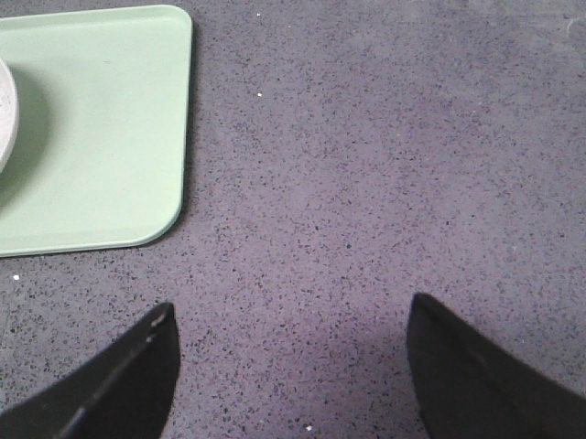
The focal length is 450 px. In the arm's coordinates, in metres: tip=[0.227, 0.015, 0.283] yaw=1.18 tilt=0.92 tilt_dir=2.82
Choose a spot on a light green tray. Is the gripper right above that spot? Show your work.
Light green tray: at (92, 176)
Spot straight below the gripper: (332, 421)
Error right in the picture ≈ -0.180 m
Error up in the picture ≈ 0.181 m
Picture right, in the arm's axes = (cos(yaw), sin(yaw)) = (cos(1.18), sin(1.18)) = (0.381, 0.925)
Picture up, in the arm's axes = (-sin(yaw), cos(yaw)) = (-0.925, 0.381)
Move = error right * picture right + error up * picture up = -0.180 * (0.381, 0.925) + 0.181 * (-0.925, 0.381) = (-0.236, -0.098) m
Target = tip + move = (0.227, 0.015) + (-0.236, -0.098) = (-0.009, -0.083) m
Length of the move = sqrt((-0.236)^2 + (-0.098)^2) = 0.256 m
Lined up (within 0.02 m)? 0.256 >= 0.02, so no
